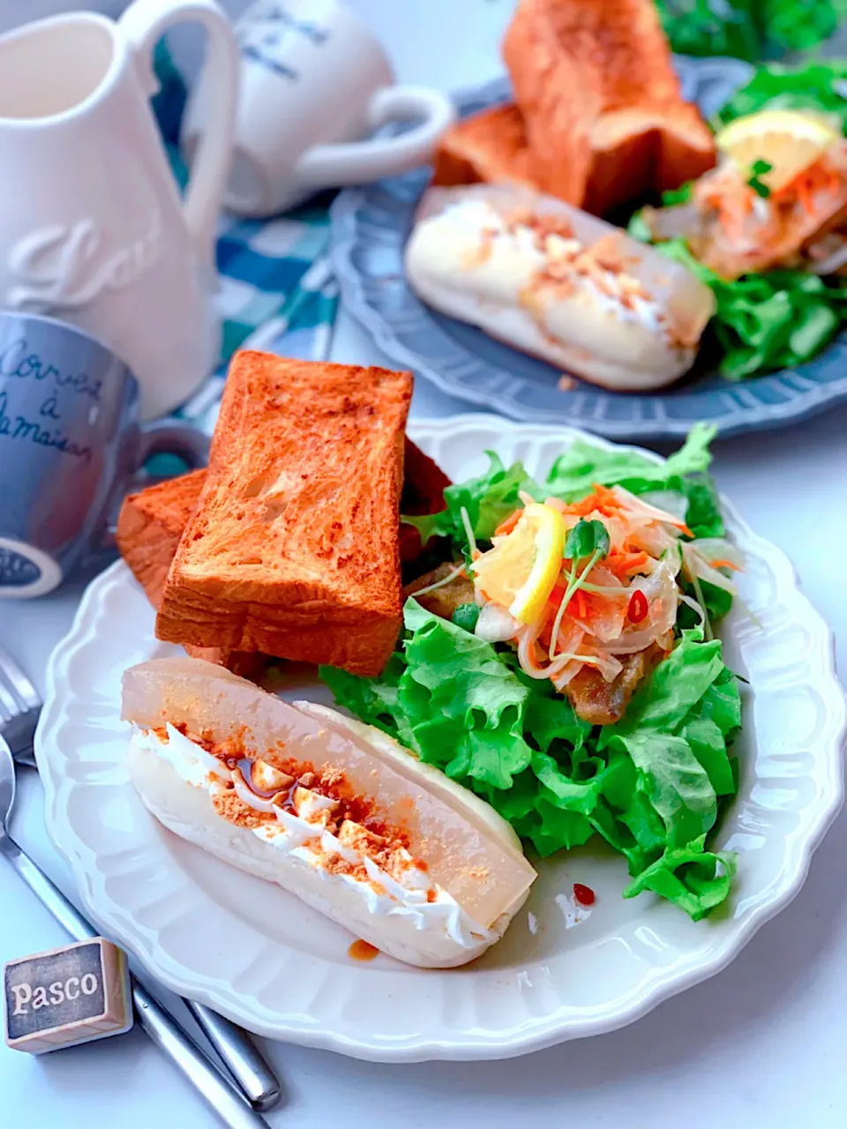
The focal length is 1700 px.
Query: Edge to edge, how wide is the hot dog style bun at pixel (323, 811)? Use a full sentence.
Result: Width-wise, the hot dog style bun at pixel (323, 811) comes in at 2.2 inches.
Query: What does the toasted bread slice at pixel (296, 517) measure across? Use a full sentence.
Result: The real width of the toasted bread slice at pixel (296, 517) is roughly 2.7 inches.
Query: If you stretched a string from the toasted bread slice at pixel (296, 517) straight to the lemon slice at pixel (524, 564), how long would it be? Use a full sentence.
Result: The straight-line distance between the toasted bread slice at pixel (296, 517) and the lemon slice at pixel (524, 564) is 3.4 inches.
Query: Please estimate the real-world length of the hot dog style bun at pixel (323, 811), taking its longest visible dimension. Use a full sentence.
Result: The span of the hot dog style bun at pixel (323, 811) along its longest direction is 5.5 inches.
